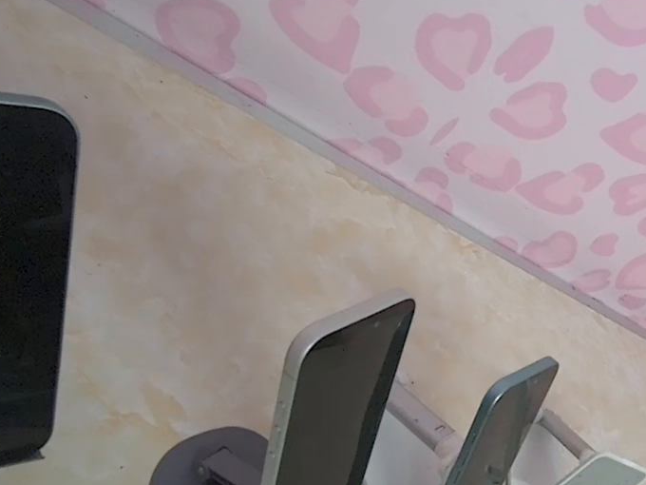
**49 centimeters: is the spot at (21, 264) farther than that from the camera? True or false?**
false

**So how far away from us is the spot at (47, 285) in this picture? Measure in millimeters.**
277 millimeters

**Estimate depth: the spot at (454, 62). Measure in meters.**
0.503 meters

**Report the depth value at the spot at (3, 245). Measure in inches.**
10.3 inches

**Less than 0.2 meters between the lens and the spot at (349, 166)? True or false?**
false

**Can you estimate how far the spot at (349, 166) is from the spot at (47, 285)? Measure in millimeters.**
322 millimeters

